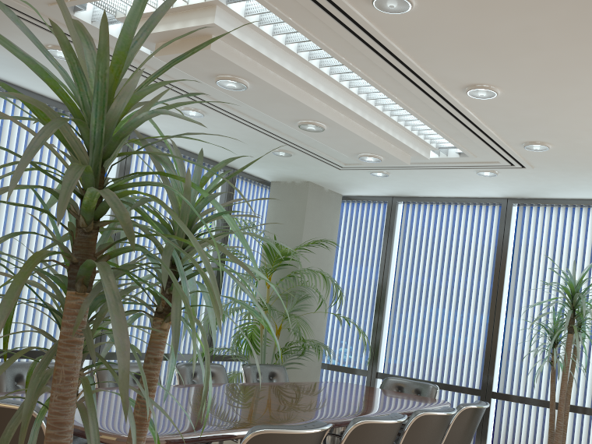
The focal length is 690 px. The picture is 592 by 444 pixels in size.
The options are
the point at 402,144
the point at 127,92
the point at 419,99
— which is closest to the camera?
the point at 127,92

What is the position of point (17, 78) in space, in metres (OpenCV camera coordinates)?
(-2.28, -1.17, 5.91)

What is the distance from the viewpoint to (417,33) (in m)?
3.90

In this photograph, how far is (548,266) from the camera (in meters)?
7.66

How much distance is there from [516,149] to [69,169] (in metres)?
5.27

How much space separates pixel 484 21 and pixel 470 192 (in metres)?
4.48

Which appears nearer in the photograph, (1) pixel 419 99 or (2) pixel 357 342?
(1) pixel 419 99

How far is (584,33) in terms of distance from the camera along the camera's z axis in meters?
3.59

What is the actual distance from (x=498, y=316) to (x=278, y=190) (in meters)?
3.16

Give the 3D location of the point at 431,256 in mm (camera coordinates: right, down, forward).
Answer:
(1711, 435, 8554)

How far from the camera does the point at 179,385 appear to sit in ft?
17.1

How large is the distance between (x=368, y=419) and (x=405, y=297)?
4.83 meters

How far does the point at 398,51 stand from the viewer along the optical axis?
4144 mm

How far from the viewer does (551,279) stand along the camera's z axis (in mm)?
7659

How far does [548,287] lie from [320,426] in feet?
16.2

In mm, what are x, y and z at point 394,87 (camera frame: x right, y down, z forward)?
(685, -926, 4817)

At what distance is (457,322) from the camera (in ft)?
26.8

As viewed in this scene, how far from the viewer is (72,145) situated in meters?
1.33

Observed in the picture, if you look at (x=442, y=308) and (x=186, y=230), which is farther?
(x=442, y=308)

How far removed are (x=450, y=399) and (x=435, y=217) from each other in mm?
2263

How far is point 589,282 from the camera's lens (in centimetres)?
741

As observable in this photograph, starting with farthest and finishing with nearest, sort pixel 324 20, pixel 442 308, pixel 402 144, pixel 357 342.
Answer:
pixel 357 342
pixel 442 308
pixel 402 144
pixel 324 20

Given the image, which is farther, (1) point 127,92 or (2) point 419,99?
(2) point 419,99
